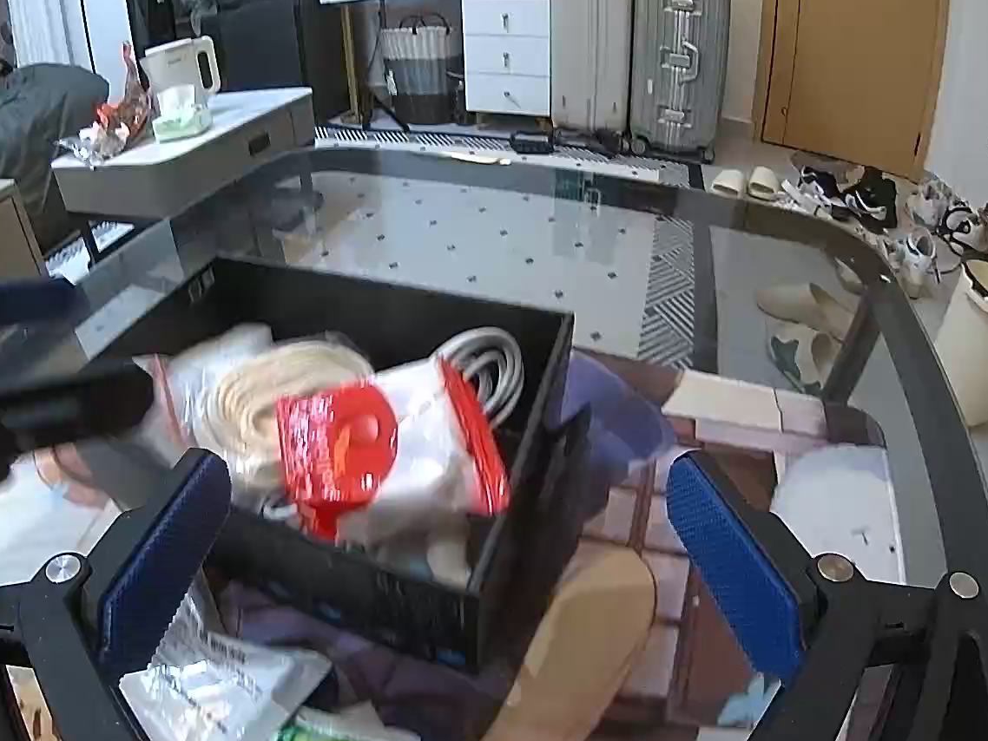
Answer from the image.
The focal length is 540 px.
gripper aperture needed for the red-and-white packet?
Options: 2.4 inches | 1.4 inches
2.4 inches
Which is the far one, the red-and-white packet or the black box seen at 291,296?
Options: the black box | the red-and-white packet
the black box
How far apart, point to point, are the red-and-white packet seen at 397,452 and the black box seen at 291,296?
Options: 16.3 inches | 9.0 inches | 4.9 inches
4.9 inches
